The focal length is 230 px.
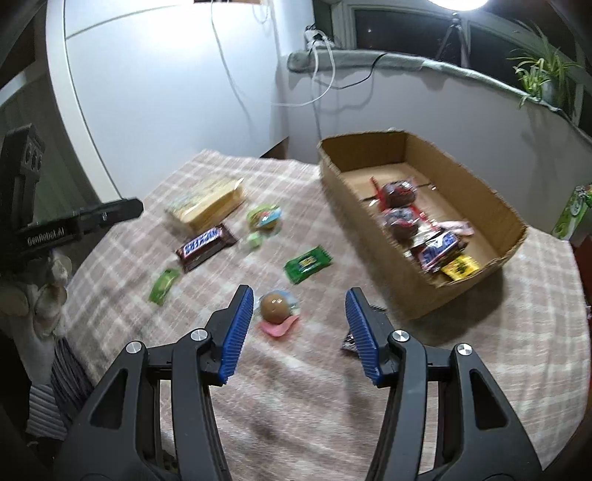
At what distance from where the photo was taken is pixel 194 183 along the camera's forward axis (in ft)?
1.252

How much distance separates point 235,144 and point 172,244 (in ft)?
1.357

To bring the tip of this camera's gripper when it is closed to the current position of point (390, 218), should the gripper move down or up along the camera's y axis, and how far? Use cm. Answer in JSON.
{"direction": "up", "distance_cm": 5.3}

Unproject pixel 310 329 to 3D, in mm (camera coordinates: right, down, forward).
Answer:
(11, 81, 182)

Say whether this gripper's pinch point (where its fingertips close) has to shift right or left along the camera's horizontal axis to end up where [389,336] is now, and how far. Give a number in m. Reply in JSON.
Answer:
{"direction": "right", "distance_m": 0.034}

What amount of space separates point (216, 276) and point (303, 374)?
136 mm

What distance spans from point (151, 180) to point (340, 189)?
39.0cm

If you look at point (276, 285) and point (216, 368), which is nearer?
point (216, 368)

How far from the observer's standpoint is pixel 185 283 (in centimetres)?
22.5

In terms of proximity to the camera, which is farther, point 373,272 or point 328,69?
point 328,69

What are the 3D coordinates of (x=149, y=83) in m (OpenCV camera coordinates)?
(-0.291, -0.297, 0.303)

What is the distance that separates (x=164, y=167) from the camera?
0.418 meters

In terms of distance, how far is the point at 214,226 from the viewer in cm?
28.8

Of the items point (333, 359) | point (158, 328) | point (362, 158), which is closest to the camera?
point (333, 359)

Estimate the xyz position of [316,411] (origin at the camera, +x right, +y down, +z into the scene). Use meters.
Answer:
(0.014, 0.131, 0.130)

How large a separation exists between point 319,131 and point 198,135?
0.426 m

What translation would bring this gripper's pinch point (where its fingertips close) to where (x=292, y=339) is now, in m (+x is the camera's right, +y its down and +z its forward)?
(-0.005, 0.051, 0.047)

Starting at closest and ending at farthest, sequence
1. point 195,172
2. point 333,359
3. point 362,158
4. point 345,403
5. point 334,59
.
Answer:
point 345,403 → point 333,359 → point 362,158 → point 195,172 → point 334,59

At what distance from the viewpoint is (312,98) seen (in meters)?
0.657

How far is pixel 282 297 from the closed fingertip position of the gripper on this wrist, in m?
0.069

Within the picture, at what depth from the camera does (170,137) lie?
15.91 inches

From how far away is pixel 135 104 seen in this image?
0.980ft

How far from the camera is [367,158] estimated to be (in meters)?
0.337

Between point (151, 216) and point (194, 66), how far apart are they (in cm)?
35.4

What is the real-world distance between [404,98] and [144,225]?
698mm

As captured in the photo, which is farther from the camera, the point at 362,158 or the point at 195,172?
the point at 195,172

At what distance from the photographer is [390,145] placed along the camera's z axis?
33.0cm
